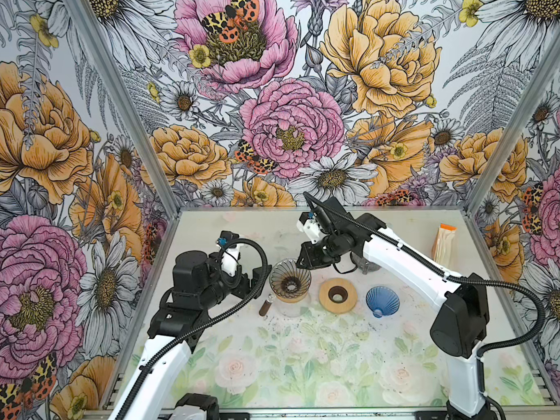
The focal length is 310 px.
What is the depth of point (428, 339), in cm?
90.4
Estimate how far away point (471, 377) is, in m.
0.586
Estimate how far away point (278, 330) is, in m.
0.918
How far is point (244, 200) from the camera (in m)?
1.255
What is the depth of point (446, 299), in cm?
50.9
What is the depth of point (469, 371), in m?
0.578
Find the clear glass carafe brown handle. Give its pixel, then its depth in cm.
(296, 308), 96.2 cm
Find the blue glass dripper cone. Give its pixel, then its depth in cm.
(382, 301), 93.9 cm
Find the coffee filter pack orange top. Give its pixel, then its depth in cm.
(443, 246), 101.5 cm
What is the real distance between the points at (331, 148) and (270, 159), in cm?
21.8
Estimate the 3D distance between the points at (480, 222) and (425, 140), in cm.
43.4
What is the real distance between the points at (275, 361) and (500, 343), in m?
0.559
